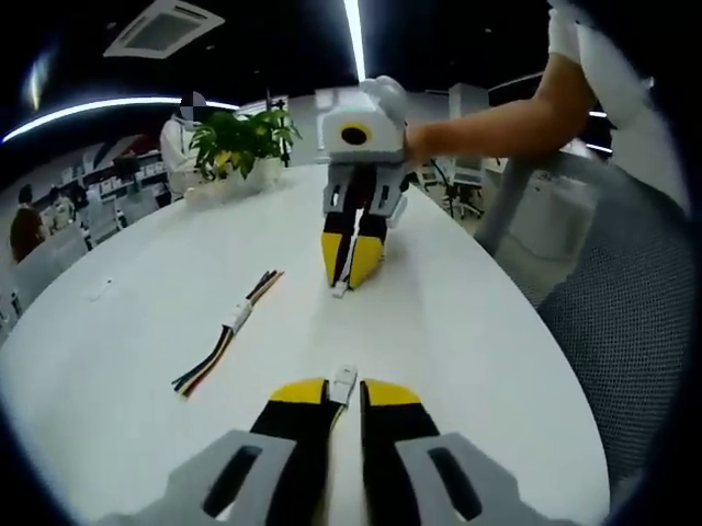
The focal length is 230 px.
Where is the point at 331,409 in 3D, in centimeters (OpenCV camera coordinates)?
(-0.9, 7.4, 10.9)

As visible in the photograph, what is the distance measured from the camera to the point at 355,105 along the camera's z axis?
16.3 cm

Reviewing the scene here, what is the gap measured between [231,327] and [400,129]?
0.717 ft

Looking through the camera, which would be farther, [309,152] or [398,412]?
[309,152]

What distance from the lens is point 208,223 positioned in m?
0.454

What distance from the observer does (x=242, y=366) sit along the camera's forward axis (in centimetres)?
13.5

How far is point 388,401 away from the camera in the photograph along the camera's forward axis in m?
0.085

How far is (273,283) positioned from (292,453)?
0.190 m

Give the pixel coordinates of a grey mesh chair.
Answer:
[636, 329]

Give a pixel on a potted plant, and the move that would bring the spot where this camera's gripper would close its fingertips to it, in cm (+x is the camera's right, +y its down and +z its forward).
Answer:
[247, 140], offset (-30.9, -45.5, 46.0)

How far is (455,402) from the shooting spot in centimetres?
10.6

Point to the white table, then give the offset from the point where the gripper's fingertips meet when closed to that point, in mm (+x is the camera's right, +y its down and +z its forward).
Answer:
[461,329], offset (88, -7, 33)

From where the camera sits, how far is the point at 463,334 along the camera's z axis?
0.152 meters

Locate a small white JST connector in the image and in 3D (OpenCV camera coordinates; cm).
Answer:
(344, 380), at (-0.2, 6.2, 12.2)

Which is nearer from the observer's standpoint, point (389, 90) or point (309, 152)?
point (389, 90)

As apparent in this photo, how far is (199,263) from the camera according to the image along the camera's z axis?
274mm

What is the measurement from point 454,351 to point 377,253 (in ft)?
0.338

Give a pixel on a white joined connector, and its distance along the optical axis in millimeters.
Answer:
(234, 320), 162 millimeters

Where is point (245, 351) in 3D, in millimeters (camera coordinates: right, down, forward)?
(-74, 57, 147)

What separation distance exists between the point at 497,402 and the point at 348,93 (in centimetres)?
584.1

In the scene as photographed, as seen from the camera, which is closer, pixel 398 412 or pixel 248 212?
pixel 398 412

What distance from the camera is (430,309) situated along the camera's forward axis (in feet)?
0.591
